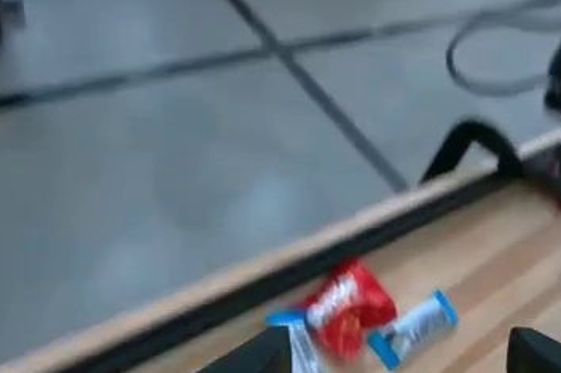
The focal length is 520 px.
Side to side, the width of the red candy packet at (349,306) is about 2.8 in.
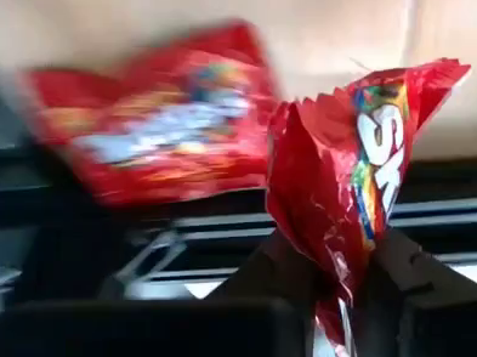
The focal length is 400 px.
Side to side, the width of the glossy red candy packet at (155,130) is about 3.2 in.
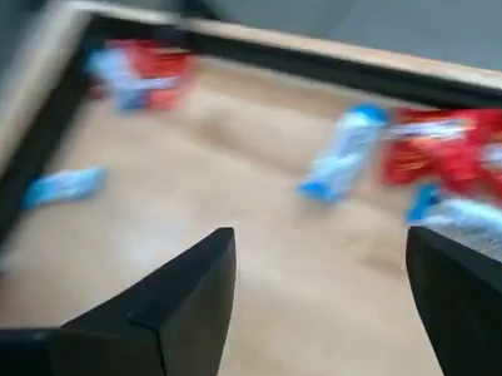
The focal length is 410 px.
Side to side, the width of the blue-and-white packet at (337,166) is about 1.4 in.
